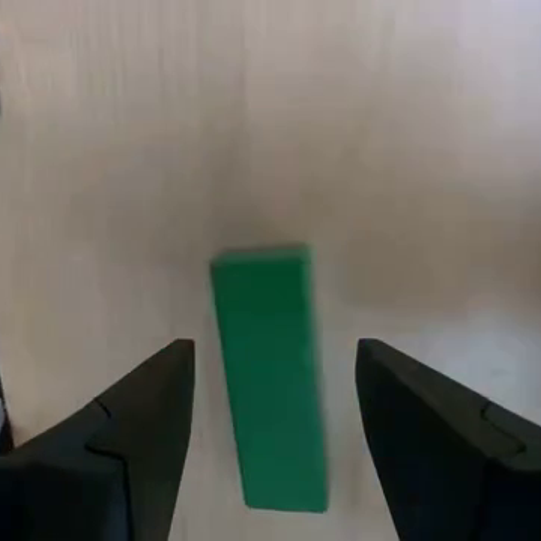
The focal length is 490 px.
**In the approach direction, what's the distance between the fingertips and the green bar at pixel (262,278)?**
About 1.5 centimeters

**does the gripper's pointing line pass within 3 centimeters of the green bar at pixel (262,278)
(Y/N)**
Y

